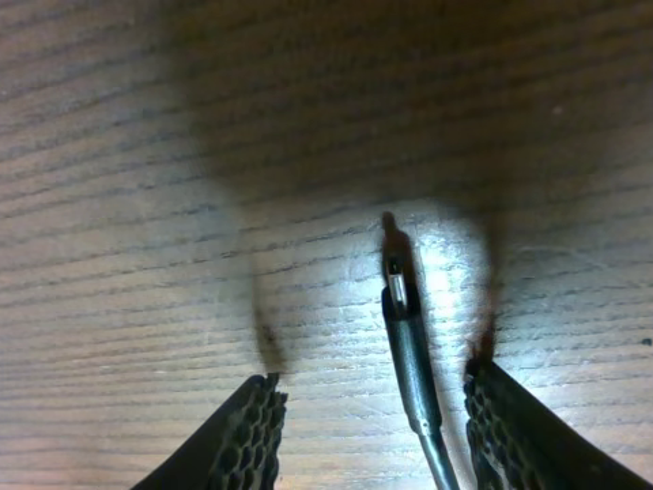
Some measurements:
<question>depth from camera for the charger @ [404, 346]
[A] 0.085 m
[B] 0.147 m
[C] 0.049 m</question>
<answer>[A] 0.085 m</answer>
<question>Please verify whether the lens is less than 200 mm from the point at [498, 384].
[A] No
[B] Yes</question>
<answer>[B] Yes</answer>
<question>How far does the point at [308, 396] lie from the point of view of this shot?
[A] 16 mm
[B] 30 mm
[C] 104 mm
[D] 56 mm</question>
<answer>[C] 104 mm</answer>
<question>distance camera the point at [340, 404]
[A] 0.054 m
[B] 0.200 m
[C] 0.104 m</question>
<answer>[C] 0.104 m</answer>
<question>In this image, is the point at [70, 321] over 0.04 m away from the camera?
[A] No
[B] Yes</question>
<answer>[B] Yes</answer>
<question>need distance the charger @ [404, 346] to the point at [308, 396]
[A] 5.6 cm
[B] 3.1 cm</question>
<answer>[B] 3.1 cm</answer>
